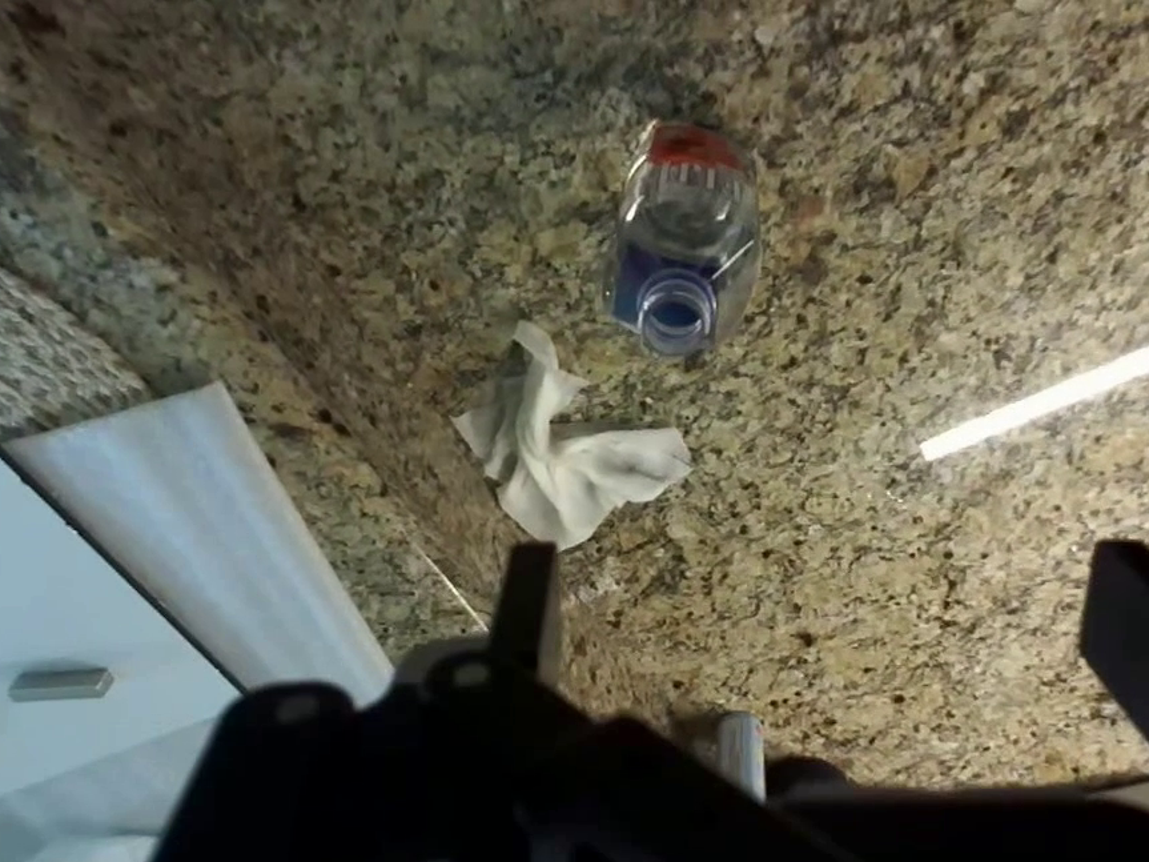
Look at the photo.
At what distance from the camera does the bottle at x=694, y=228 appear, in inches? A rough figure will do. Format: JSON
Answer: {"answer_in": 17}
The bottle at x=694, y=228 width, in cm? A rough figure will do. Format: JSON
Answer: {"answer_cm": 7}
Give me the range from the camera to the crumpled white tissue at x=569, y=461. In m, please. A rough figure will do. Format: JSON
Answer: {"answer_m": 0.60}
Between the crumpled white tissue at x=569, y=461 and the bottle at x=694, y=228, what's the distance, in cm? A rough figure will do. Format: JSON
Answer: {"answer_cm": 21}
